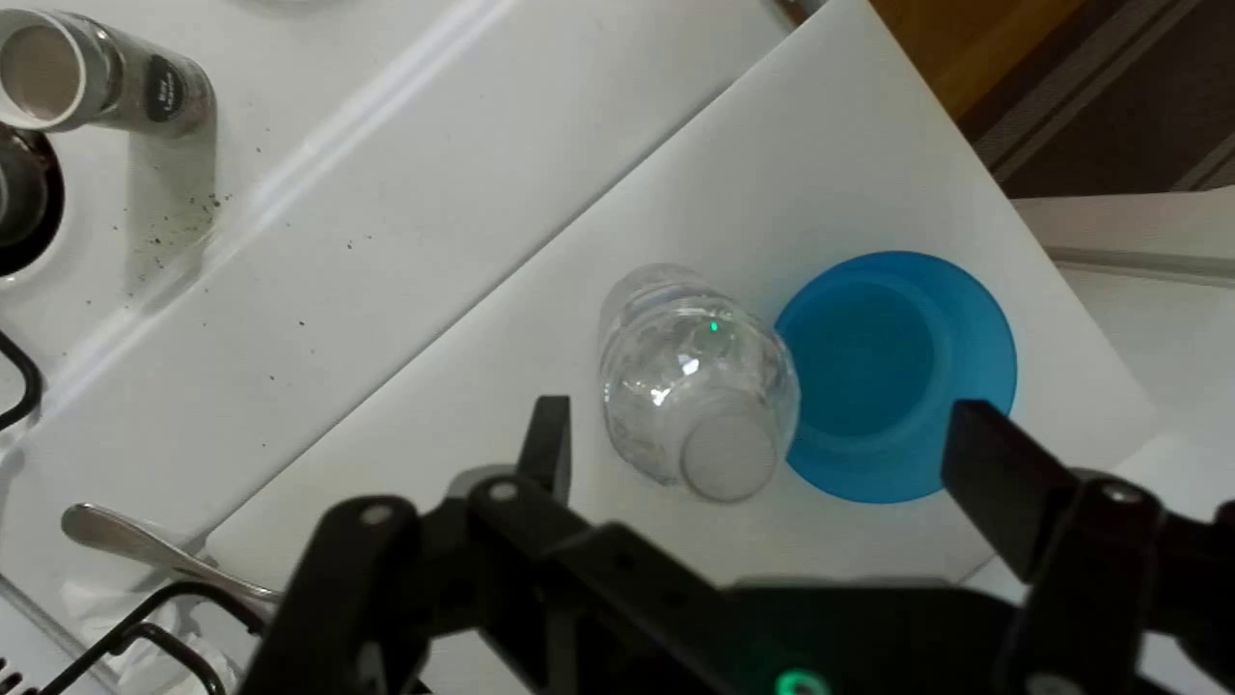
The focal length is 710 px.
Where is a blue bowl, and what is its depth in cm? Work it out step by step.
Pixel: (898, 372)
Edges: (887, 252), (910, 500)
Apparent size = √((910 - 887)² + (500 - 252)²) = 249 px
Real size ≈ 12.2 cm
Distance from the camera = focal length · real size / apparent size = 710 · 12.2 / 249 = 34.8 cm
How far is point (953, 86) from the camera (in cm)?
128.5
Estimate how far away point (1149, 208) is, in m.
0.564
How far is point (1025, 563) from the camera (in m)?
0.129
